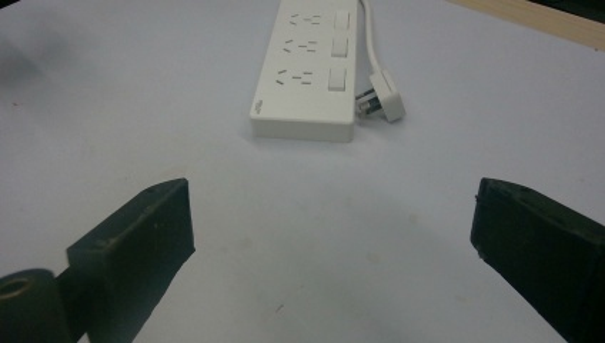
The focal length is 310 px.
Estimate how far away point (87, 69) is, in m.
0.336
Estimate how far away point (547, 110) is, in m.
0.271
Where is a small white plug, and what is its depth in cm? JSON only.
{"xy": [381, 97], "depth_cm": 24.8}
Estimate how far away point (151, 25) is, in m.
0.376
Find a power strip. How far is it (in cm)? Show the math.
Pixel: (303, 105)
Edges: (262, 68), (354, 71)
Span in the image = √((354 − 262)² + (71 − 68)²) = 92 px
Actual span ≈ 8.3 cm
Depth = focal length × actual span / span in the image = 310 × 8.3 / 92 = 28.0 cm
